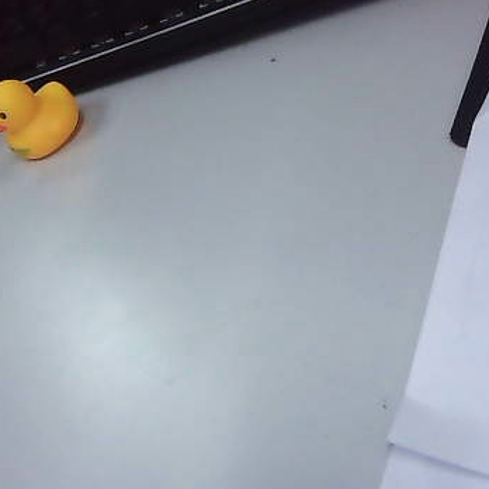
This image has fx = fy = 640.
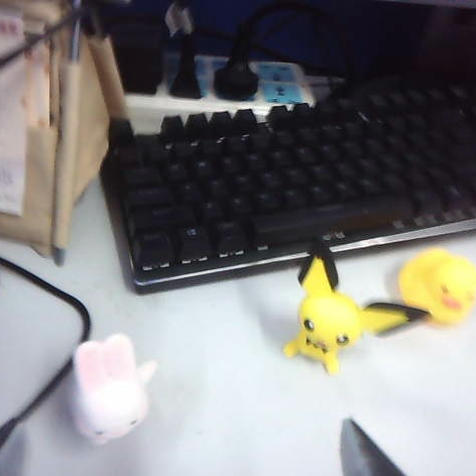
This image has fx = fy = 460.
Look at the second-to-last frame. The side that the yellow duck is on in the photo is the left.
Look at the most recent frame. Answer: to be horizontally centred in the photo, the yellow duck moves left.
